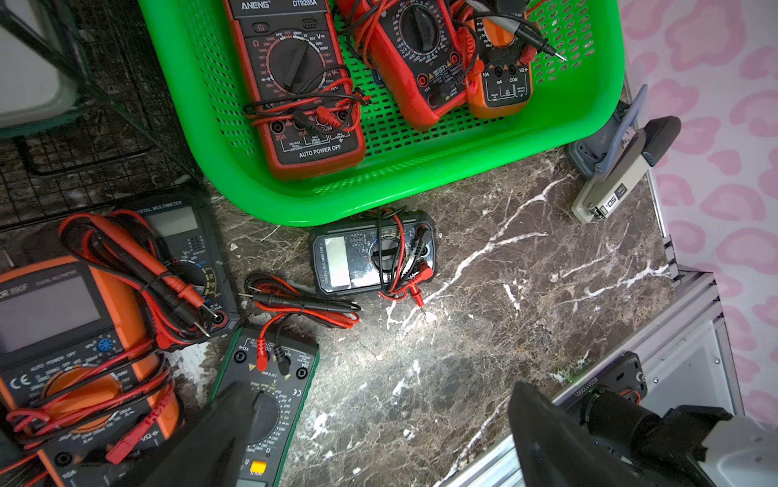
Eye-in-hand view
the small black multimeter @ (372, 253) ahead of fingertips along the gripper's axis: 0.157 meters
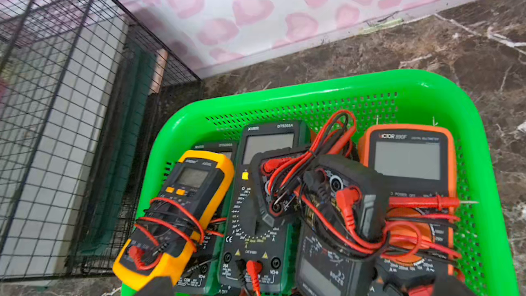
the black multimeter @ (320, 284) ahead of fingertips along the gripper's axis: 0.086 meters
